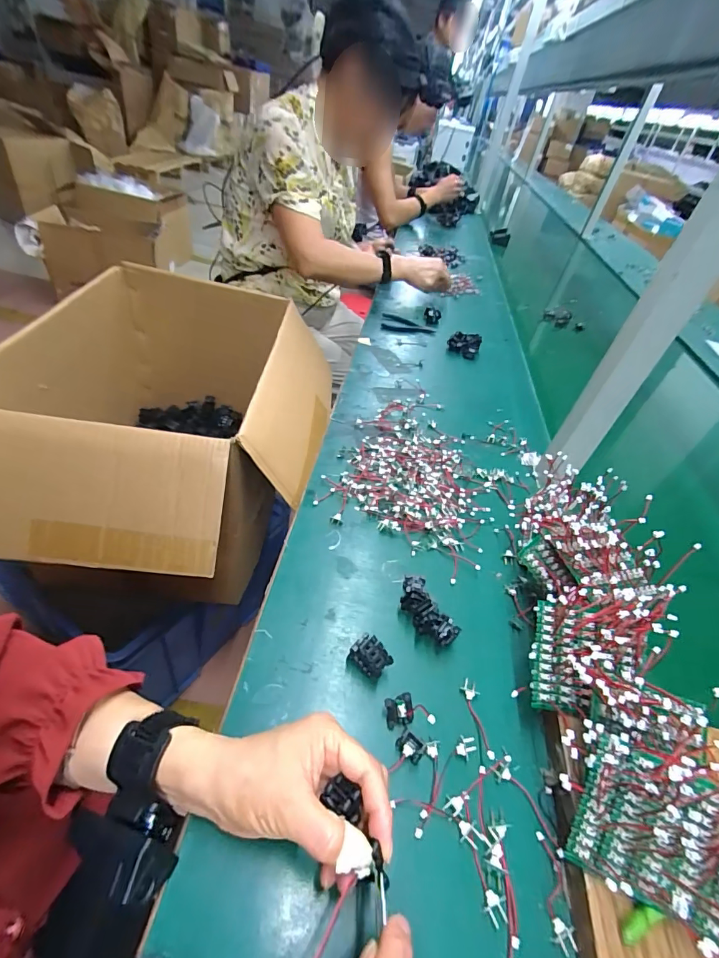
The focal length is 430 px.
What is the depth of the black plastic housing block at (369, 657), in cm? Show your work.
Edge pixels: (354, 642), (384, 670)
True span ≈ 3.5 cm
Span in the image = √((384 − 354)² + (670 − 642)²) = 41 px
Depth = focal length × true span ÷ span in the image = 430 × 3.5 ÷ 41 = 36.7 cm
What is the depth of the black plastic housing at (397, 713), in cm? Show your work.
Edge pixels: (403, 692), (403, 727)
True span ≈ 2.8 cm
Span in the image = 727 − 692 = 35 px
Depth = focal length × true span ÷ span in the image = 430 × 2.8 ÷ 35 = 34.4 cm
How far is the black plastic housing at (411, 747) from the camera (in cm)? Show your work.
Edge pixels: (398, 738), (421, 758)
True span ≈ 2.3 cm
Span in the image = √((421 − 398)² + (758 − 738)²) = 30 px
Depth = focal length × true span ÷ span in the image = 430 × 2.3 ÷ 30 = 33.0 cm
